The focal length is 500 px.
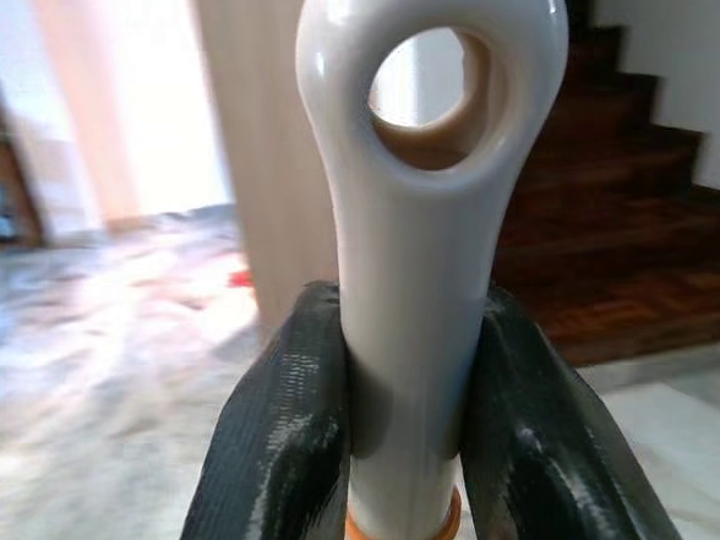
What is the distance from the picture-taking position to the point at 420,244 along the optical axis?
60 mm

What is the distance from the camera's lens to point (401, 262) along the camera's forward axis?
0.201 ft

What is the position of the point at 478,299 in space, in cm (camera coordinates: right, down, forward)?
(1.6, 0.4, 6.8)

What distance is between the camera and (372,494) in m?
0.085

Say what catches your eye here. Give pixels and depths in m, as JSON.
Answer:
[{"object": "broom handle", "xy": [425, 279], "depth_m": 0.062}]

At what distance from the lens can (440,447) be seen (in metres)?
0.081

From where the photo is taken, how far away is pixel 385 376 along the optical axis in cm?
6.9

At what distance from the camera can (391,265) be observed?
0.062 metres

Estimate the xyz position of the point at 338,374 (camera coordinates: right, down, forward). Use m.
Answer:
(-0.003, 0.013, 0.065)

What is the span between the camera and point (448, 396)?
0.073 m

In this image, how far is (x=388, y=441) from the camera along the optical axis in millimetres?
75
